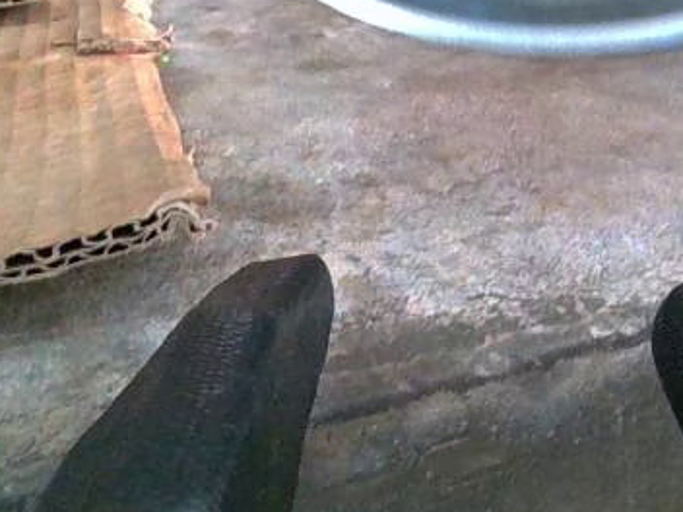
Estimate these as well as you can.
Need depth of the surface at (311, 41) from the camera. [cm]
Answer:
28.9 cm
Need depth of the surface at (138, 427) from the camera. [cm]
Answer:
6.7 cm
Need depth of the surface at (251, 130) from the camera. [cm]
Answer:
21.6 cm
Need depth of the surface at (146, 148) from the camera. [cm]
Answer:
18.6 cm
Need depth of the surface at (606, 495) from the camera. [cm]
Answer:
14.9 cm
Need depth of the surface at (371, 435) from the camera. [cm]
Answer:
12.3 cm
